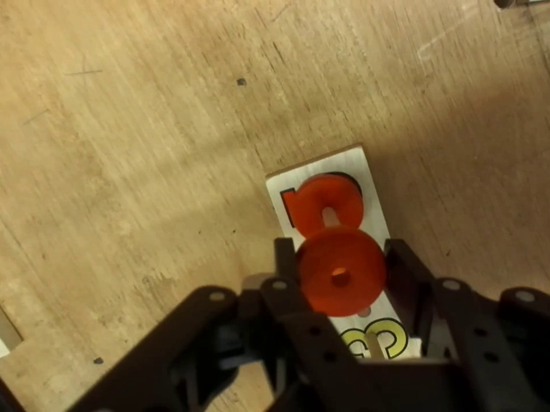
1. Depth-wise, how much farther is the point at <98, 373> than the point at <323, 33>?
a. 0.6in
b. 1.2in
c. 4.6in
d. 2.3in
d
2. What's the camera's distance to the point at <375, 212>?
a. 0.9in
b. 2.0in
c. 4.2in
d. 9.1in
d
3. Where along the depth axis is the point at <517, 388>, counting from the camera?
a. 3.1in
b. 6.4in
a
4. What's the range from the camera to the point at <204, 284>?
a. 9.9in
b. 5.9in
a
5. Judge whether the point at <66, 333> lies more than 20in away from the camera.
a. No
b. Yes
a
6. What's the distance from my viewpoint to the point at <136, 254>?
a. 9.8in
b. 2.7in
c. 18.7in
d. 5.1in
a
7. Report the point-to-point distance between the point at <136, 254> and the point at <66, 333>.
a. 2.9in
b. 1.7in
a
